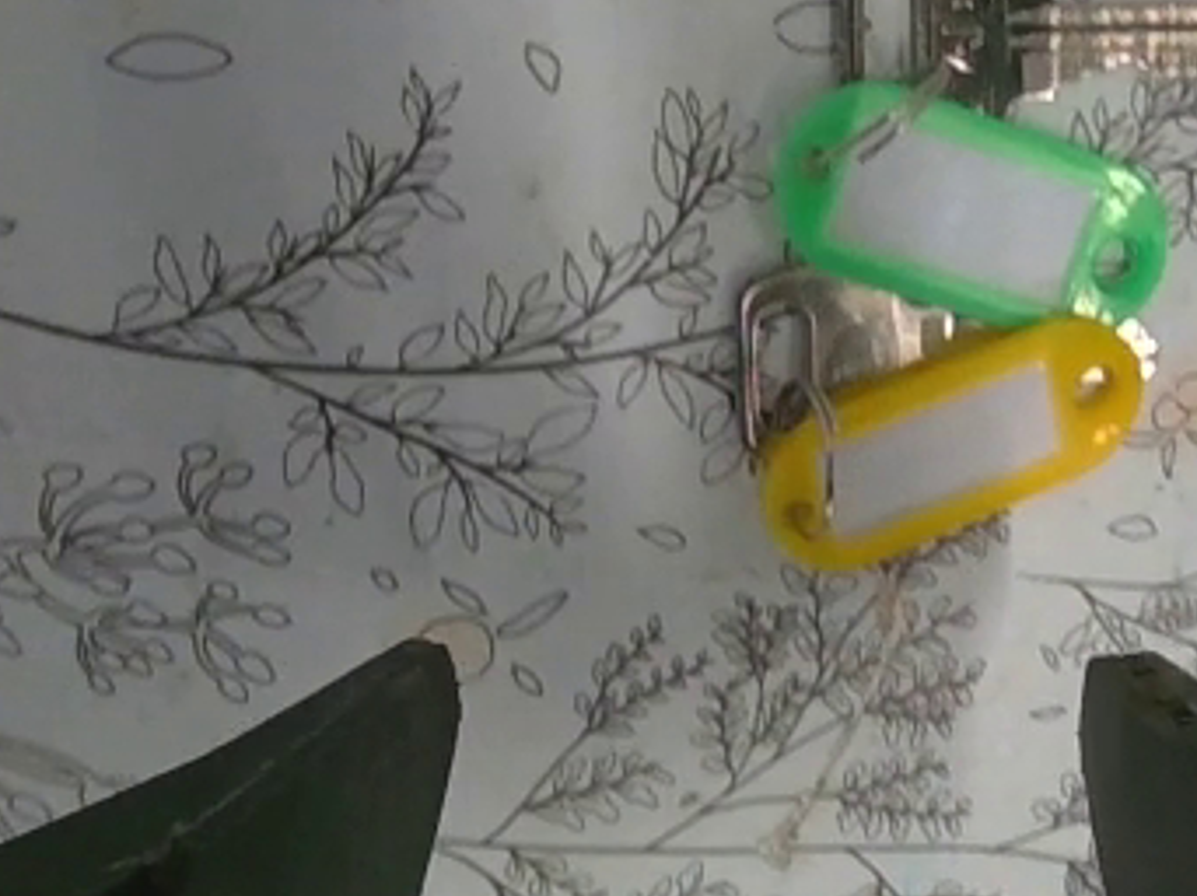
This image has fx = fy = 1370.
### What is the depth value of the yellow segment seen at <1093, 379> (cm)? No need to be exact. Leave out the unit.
17

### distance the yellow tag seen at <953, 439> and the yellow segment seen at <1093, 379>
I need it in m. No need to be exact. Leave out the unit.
0.02

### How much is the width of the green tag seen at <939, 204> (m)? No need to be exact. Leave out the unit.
0.02

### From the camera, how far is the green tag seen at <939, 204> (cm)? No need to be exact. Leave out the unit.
15

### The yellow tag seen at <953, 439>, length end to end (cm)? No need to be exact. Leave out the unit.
5

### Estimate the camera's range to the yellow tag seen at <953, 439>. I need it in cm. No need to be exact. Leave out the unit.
16

